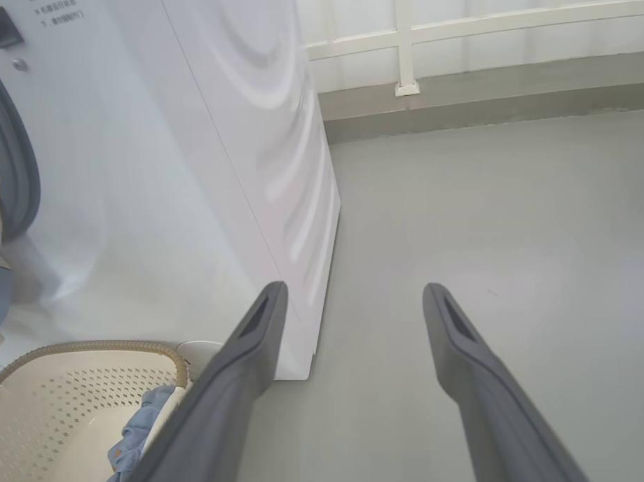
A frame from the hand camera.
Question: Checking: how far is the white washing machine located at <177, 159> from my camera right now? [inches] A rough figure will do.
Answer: 10 inches

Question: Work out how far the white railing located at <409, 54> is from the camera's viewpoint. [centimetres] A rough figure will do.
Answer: 101 centimetres

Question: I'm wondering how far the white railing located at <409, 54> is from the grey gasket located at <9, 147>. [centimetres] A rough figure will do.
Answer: 100 centimetres

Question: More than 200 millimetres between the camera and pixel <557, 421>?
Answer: yes

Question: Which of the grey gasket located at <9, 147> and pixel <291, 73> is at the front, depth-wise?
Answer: the grey gasket located at <9, 147>

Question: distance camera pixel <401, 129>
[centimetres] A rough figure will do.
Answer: 100 centimetres

